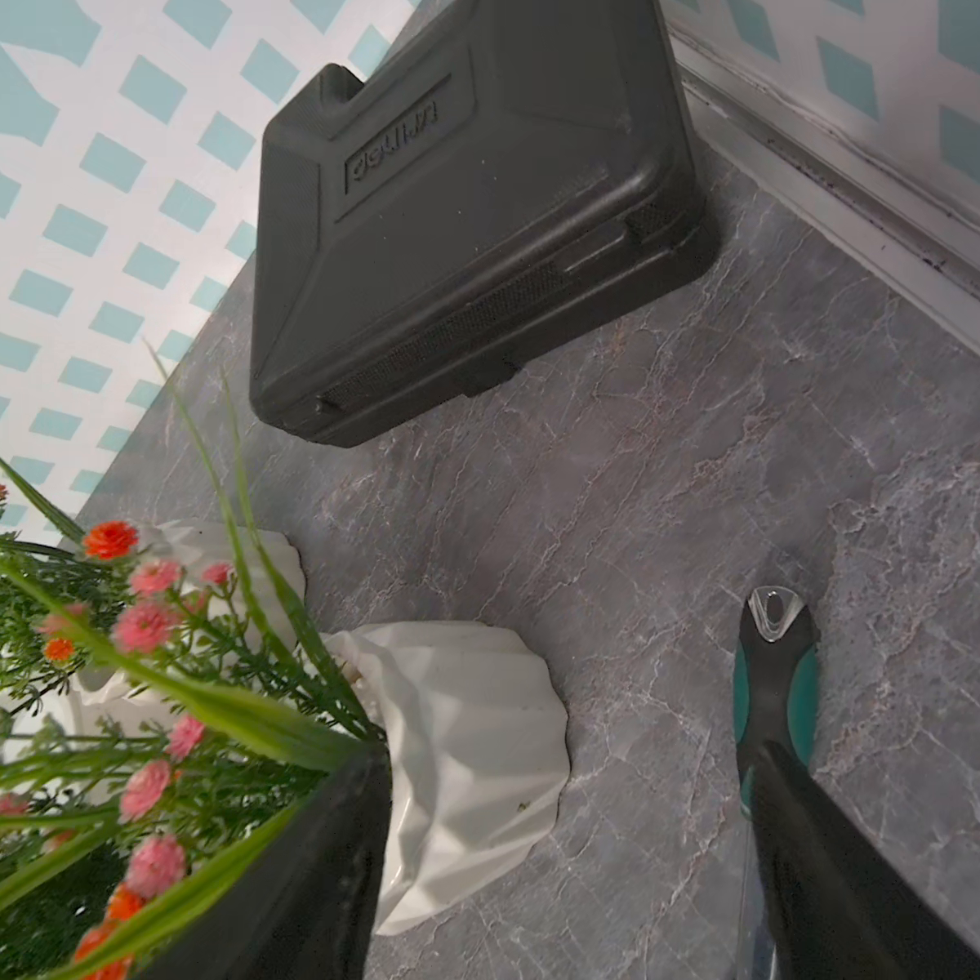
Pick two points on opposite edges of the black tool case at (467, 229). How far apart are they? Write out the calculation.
Physical size ≈ 15.4 cm
Endpoints: (382, 66), (534, 357)
Size in pixels = √((534 − 382)² + (357 − 66)²) = 328 px
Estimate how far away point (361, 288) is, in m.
0.238
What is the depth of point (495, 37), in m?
0.224
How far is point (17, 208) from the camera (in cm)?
39.2
